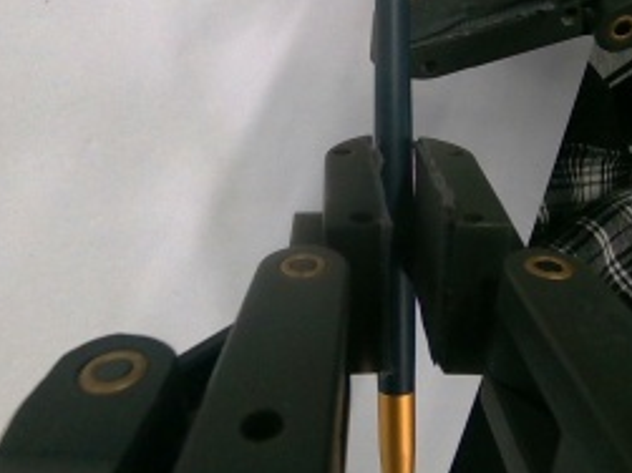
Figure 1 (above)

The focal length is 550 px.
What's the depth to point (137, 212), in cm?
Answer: 14.5 cm.
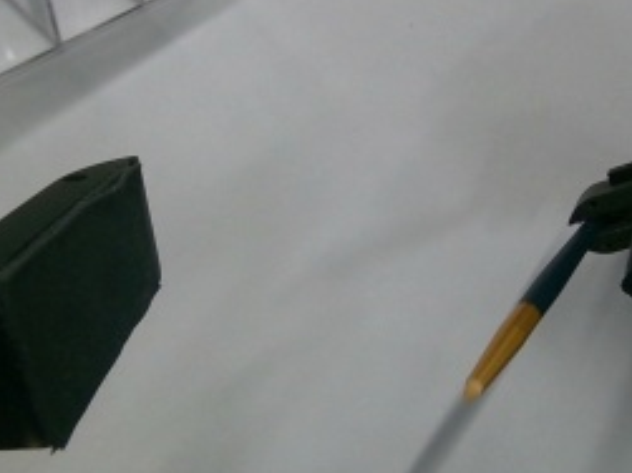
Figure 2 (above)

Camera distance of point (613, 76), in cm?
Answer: 31.4 cm.
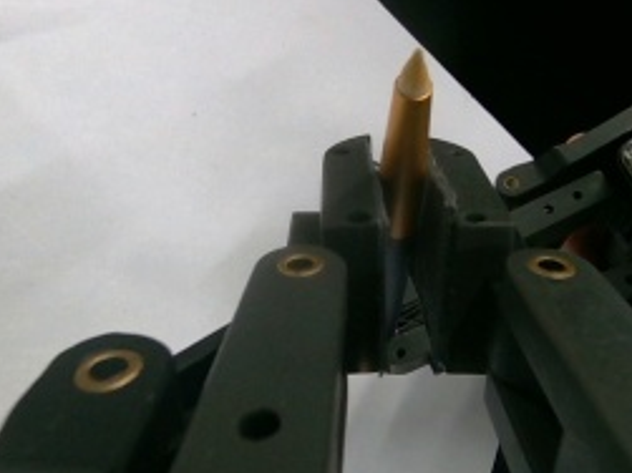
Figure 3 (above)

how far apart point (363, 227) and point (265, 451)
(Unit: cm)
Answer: 4.2 cm.
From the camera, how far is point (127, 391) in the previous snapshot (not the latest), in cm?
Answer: 18.7 cm.
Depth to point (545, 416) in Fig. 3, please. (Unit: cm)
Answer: 7.4 cm.
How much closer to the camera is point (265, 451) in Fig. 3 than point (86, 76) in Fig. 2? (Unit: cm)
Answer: 18.2 cm.
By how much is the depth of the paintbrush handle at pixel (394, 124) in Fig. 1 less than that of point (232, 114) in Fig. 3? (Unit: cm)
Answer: 18.1 cm.
